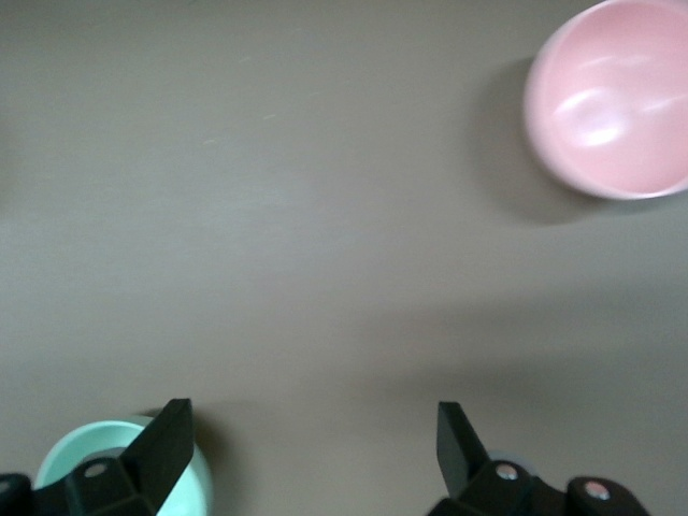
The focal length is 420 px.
Report the depth value at the green bowl at (80, 446). [centimetres] Answer in JSON.
=> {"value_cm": 32.6}
Range to the pink bowl at (612, 102)? [centimetres] Answer in JSON.
=> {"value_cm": 31.8}
how far away is the green bowl at (80, 446) from the surface at (172, 224)
[centimetres] Answer in JSON.
=> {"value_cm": 19.2}
